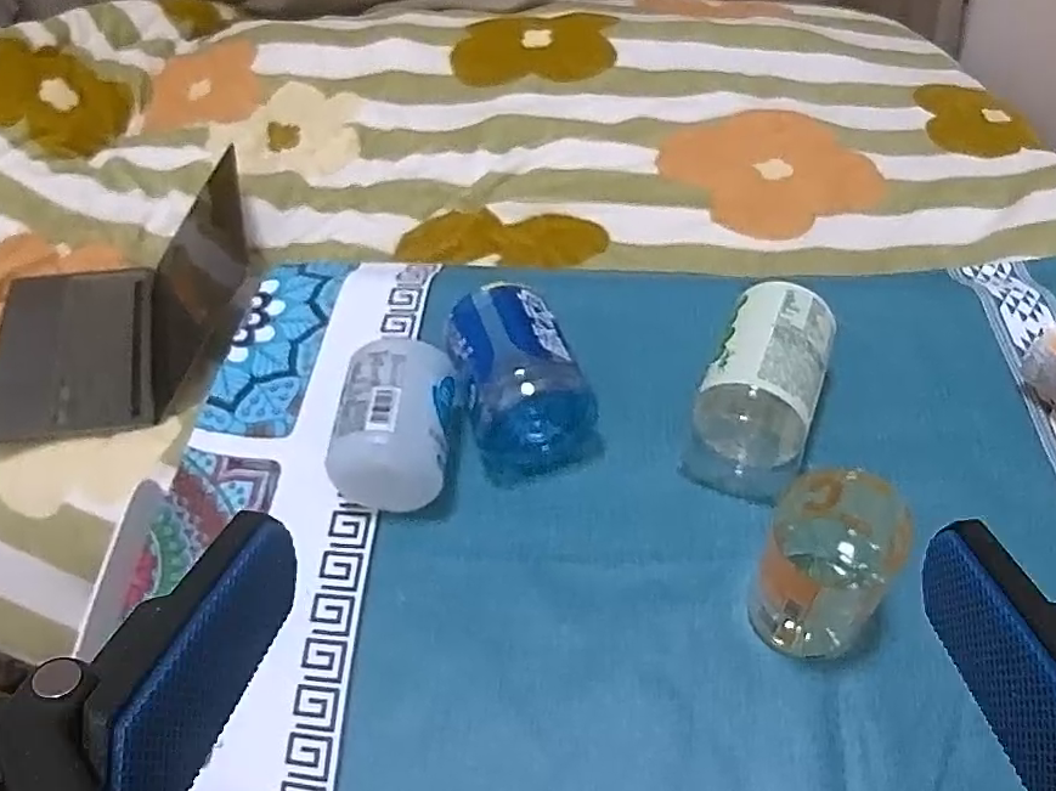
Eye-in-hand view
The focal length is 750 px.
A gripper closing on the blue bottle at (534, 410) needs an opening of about 6 centimeters.
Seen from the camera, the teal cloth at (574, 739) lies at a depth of 29 centimeters.
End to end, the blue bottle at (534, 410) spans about 11 centimeters.
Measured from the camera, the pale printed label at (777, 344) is 38 centimeters away.
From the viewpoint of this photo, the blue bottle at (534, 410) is 37 centimeters away.
